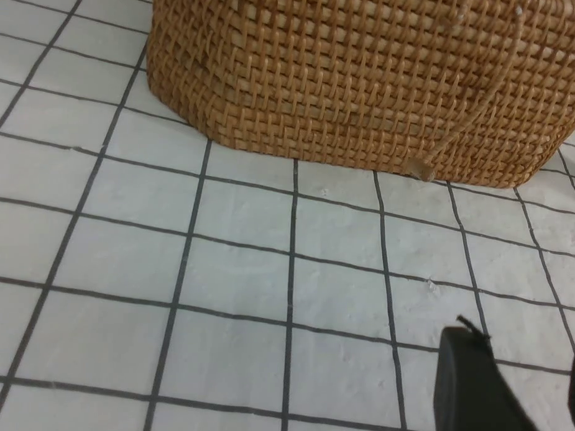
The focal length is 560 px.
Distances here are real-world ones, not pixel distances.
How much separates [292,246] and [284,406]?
0.264 feet

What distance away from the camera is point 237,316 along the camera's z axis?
23.4 centimetres

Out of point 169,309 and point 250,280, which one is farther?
point 250,280

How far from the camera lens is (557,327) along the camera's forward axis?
278mm

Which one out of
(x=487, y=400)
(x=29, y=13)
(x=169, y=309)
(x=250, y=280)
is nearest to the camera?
(x=487, y=400)

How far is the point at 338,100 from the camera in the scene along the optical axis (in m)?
0.285

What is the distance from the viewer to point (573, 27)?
268 millimetres

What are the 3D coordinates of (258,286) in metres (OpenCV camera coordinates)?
(-0.013, 0.031, 0.247)

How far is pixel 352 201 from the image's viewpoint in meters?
0.301

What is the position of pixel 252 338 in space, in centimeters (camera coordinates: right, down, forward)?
(-1.4, 5.0, 22.9)

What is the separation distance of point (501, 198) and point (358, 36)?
0.145m

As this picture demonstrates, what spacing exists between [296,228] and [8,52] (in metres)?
0.182

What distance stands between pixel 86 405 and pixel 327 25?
18.6 cm

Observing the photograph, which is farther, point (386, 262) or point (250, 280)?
point (386, 262)

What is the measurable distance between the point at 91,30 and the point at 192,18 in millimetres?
101

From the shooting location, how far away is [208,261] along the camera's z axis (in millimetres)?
249

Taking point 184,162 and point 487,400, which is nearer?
point 487,400

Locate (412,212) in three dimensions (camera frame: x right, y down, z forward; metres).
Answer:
(0.069, -0.002, 0.308)

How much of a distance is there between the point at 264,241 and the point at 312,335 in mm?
52

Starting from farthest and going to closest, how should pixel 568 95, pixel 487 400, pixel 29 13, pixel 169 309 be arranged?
1. pixel 29 13
2. pixel 568 95
3. pixel 169 309
4. pixel 487 400

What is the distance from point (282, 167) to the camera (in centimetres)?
30.5

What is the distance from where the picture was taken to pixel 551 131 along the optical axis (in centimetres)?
31.5

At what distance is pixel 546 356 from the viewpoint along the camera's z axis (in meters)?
0.264
